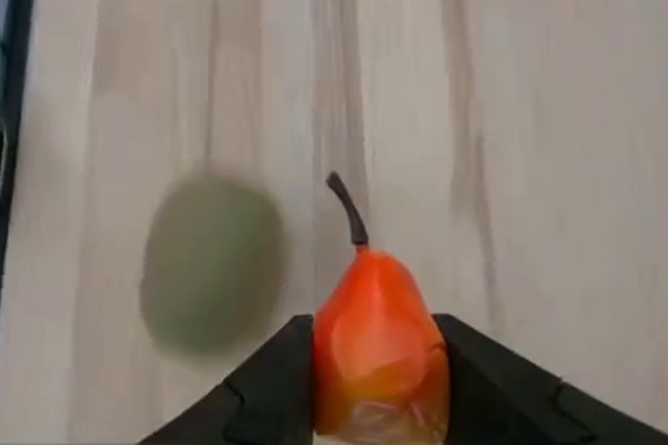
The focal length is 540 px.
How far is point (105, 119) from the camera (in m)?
0.27
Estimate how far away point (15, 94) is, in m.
0.29
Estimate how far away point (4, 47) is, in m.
0.30
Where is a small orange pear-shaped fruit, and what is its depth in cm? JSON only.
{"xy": [378, 359], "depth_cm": 8.5}
